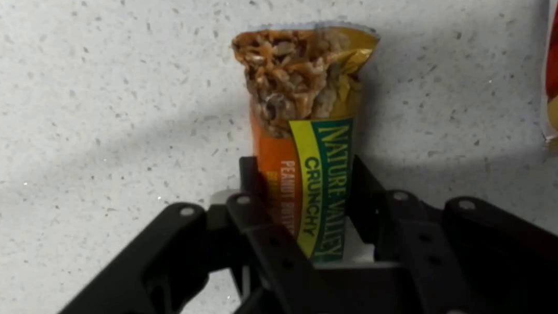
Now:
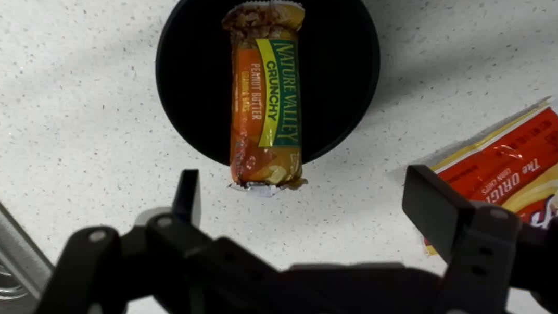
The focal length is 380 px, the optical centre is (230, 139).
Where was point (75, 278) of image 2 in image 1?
on the gripper
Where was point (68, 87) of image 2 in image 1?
out of view
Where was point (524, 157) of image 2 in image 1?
out of view
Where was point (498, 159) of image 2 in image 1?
out of view
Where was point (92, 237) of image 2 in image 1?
on the gripper
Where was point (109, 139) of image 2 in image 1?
out of view
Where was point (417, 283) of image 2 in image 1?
on the gripper
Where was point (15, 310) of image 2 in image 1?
out of view
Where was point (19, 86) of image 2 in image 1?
out of view
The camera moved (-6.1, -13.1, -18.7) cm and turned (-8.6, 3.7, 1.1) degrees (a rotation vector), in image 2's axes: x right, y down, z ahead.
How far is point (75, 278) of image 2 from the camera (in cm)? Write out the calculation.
Same point in image 1: it moves with the camera, so can't triangulate
Depth by eye ≈ 8.9 cm
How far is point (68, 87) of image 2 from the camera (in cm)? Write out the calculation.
Same point in image 1: out of view, so can't triangulate
Depth by eye ≈ 27.8 cm
